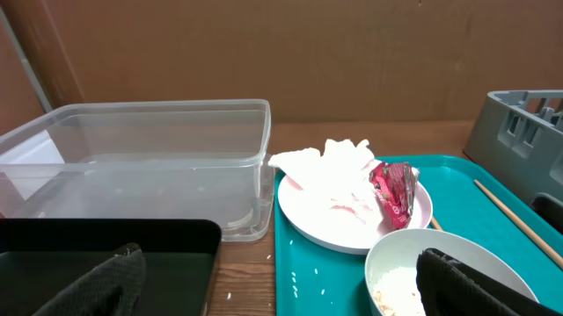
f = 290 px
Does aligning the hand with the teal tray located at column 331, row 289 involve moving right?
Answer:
yes
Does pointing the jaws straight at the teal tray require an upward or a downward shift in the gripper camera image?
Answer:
down
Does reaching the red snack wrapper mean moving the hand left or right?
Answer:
right
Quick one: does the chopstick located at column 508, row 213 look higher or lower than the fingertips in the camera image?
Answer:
higher
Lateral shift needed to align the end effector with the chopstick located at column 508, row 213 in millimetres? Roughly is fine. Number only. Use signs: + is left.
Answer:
-274
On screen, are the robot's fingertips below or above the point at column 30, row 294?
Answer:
above
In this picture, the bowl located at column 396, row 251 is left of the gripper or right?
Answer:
right
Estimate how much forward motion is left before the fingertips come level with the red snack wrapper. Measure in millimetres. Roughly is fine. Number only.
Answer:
251
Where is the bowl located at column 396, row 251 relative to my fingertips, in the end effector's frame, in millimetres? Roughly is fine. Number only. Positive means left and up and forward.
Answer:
(-108, -124, 132)
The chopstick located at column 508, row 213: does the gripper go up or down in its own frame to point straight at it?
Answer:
down
